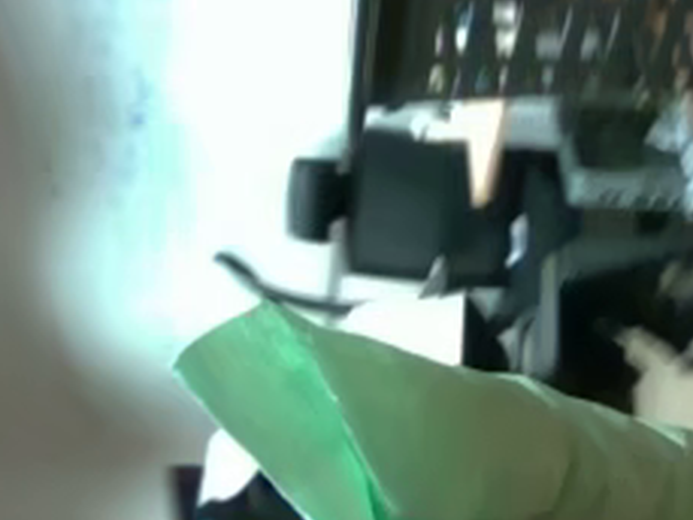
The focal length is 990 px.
Of the pair point (240, 210) and point (137, 409), the one farther out is point (137, 409).
From where the picture was taken, point (310, 167) is about 2.81 m away.
In this image, the depth of point (113, 7) is roughly 2.59 m.
From the lens, point (591, 222) is about 2.51 m away.
The z-distance from the camera to point (437, 191) is 2.73 m.
Point (482, 276) has a depth from the camera of 2.83 m.
